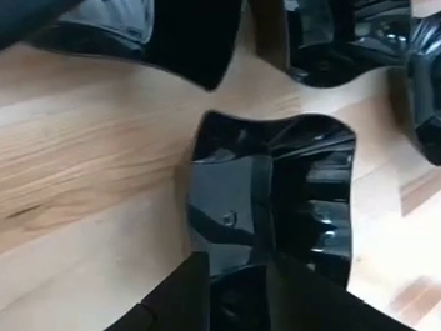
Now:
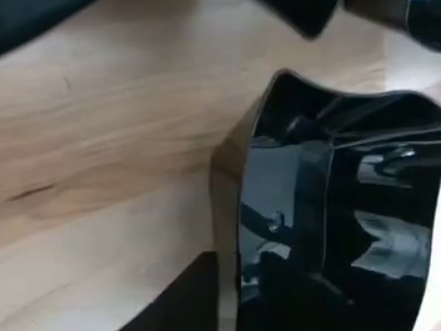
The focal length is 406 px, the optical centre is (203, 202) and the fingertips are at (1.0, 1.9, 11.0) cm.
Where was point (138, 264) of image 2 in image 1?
[109, 260]
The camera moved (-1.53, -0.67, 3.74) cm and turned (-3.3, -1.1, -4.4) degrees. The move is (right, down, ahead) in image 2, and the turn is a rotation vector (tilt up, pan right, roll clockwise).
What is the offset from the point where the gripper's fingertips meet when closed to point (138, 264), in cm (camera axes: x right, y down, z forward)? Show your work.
In image 1: (109, 260)
Lens distortion: small
Corrected for the turn = (109, 260) rotated by (3.3, 1.1, 4.4) degrees = (114, 229)
Parallax in y = 229 - 264 = -35 px
Pixels from centre = 229 - 202 = 27 px
Depth = (focal length * move down - pixels from centre * move ahead) / parallax = (406 * (-0.67) - 27 * 3.74) / (-35) = (-272.02 - 100.98) / (-35) = -373 / (-35) = 10.7 cm
Right of the camera = (x - centre x) * depth / focal length = (138 - 203) * 10.7 / 406 = -1.7 cm
Down from the camera = (y - centre y) * depth / focal length = (264 - 202) * 10.7 / 406 = 1.6 cm
Offset = (right, down, depth) - fingertips = (-1.7, 1.6, 10.7) - (1.0, 1.9, 11.0) = (-2.7, -0.3, -0.3) cm
Between the fingers? maybe
